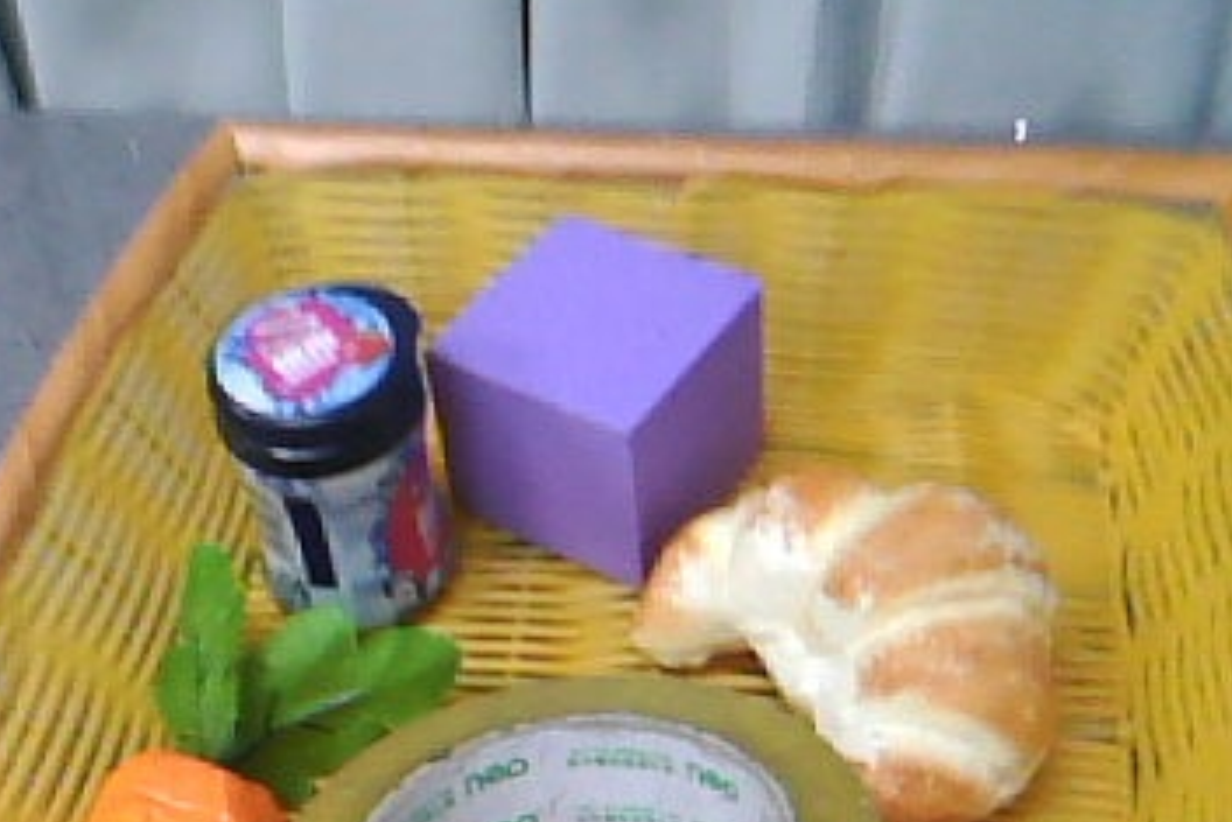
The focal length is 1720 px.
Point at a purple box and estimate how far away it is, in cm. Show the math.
Location: (600, 383)
Edge pixels: (451, 324), (752, 457)
Size in pixels = √((752 - 451)² + (457 - 324)²) = 329 px
Real size ≈ 8.5 cm
Distance from the camera = focal length · real size / size in pixels = 1720 · 8.5 / 329 = 44.4 cm
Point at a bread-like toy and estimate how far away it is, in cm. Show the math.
Location: (894, 610)
Edge pixels: (726, 505), (1041, 755)
Size in pixels = √((1041 - 726)² + (755 - 505)²) = 402 px
Real size ≈ 9.2 cm
Distance from the camera = focal length · real size / size in pixels = 1720 · 9.2 / 402 = 39.4 cm
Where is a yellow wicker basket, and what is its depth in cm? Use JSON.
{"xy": [1079, 337], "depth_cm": 46.3}
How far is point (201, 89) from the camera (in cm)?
64.8
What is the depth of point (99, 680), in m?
0.401
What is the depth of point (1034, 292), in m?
0.463
